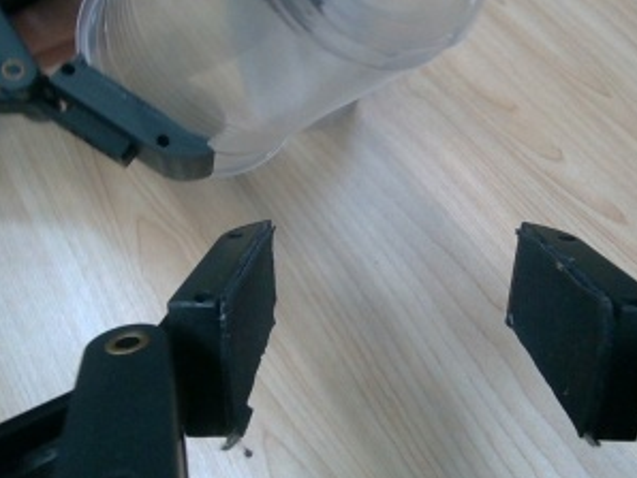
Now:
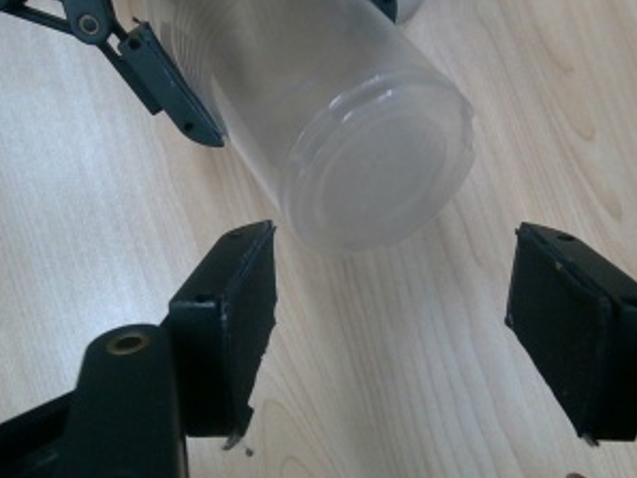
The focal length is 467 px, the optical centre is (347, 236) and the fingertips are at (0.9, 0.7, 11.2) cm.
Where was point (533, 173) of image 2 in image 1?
[518, 205]
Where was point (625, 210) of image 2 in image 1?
[626, 212]
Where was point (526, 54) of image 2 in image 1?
[468, 107]
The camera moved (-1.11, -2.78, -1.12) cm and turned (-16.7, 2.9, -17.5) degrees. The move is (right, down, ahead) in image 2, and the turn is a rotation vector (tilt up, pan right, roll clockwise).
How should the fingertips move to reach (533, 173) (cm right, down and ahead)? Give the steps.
Same point in image 1: (518, 205)
Lens distortion: small
Corrected for the turn = (518, 205) rotated by (16.7, -2.9, 17.5) degrees = (522, 118)
Parallax in y = 118 - 173 = -55 px
Pixels from centre = 118 - 236 = -118 px
Depth = (focal length * move down - pixels from centre * move ahead) / parallax = (467 * (-2.78) - (-118) * (-1.12)) / (-55) = (-1298.26 - 132.16) / (-55) = -1430.42 / (-55) = 26.0 cm
Right of the camera = (x - centre x) * depth / focal length = (533 - 347) * 26.0 / 467 = 10.4 cm
Down from the camera = (y - centre y) * depth / focal length = (173 - 236) * 26.0 / 467 = -3.5 cm
From the fingertips = (right, down, depth) - fingertips = (10.4, -3.5, 26.0) - (0.9, 0.7, 11.2) = (9.5, -4.2, 14.8) cm
Would closing now pinch that exact spot? no
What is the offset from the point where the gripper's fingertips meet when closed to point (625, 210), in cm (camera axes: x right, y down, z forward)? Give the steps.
Same point in image 1: (626, 212)
Lens distortion: small
Corrected for the turn = (626, 212) rotated by (16.7, -2.9, 17.5) degrees = (618, 159)
Parallax in y = 159 - 210 = -51 px
Pixels from centre = 159 - 236 = -77 px
Depth = (focal length * move down - pixels from centre * move ahead) / parallax = (467 * (-2.78) - (-77) * (-1.12)) / (-51) = (-1298.26 - 86.24) / (-51) = -1384.5 / (-51) = 27.1 cm
Right of the camera = (x - centre x) * depth / focal length = (625 - 347) * 27.1 / 467 = 16.1 cm
Down from the camera = (y - centre y) * depth / focal length = (210 - 236) * 27.1 / 467 = -1.5 cm
From the fingertips = (right, down, depth) - fingertips = (16.1, -1.5, 27.1) - (0.9, 0.7, 11.2) = (15.2, -2.2, 15.9) cm
Would closing now pinch that exact spot? no
